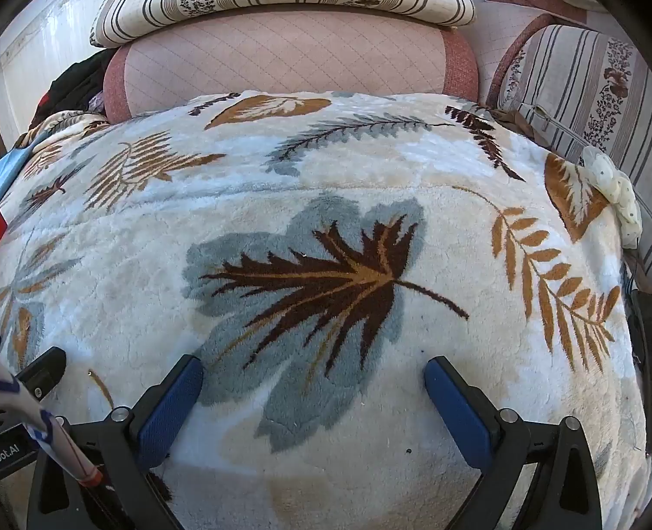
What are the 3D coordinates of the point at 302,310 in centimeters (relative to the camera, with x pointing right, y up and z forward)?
(-1.1, -2.1, 12.1)

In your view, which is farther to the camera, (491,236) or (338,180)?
(338,180)

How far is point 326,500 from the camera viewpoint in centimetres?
6.7

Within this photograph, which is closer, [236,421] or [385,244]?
[236,421]

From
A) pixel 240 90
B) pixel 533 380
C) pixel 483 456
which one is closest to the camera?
pixel 483 456

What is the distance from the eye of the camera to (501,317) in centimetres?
11.9

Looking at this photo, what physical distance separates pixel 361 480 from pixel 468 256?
5.24 inches

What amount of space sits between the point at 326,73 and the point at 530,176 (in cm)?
36.2

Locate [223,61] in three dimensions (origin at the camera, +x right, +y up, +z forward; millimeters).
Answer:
(-174, 367, 343)

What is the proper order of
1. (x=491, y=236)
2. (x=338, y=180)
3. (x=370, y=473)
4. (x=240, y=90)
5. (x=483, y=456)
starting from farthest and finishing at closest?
(x=240, y=90)
(x=338, y=180)
(x=491, y=236)
(x=370, y=473)
(x=483, y=456)

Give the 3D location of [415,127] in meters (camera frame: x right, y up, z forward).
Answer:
(0.106, 0.162, 0.268)

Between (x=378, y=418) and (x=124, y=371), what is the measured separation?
0.116 meters

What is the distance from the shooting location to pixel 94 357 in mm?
92

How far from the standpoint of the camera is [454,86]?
1.287 feet

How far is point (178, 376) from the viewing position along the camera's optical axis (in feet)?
0.262

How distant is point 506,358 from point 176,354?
0.158 m

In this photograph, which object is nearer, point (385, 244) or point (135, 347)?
point (135, 347)

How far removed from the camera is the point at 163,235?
0.479 ft

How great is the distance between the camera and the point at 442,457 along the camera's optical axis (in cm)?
7.7

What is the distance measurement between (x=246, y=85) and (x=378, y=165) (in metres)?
0.353

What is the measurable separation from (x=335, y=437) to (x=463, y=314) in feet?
0.279

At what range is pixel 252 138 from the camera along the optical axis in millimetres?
228

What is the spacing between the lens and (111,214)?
158 millimetres
